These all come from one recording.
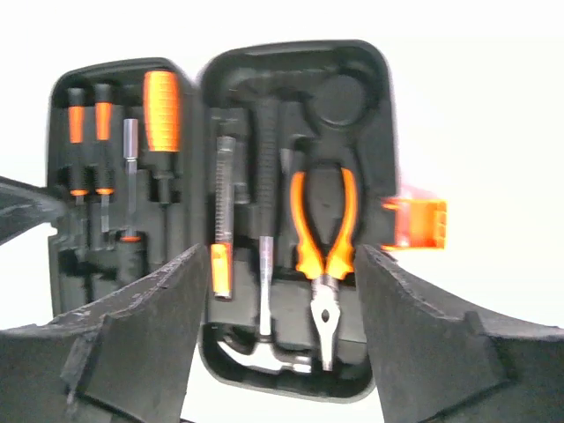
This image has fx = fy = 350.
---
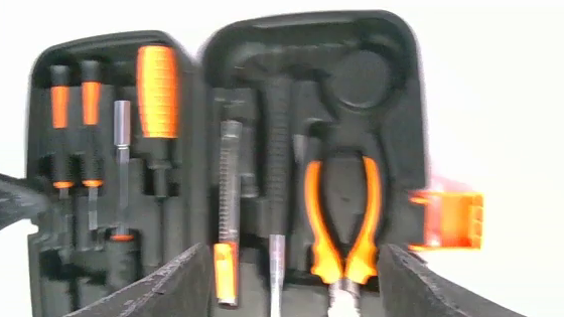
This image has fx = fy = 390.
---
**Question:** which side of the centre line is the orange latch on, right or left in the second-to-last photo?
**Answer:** right

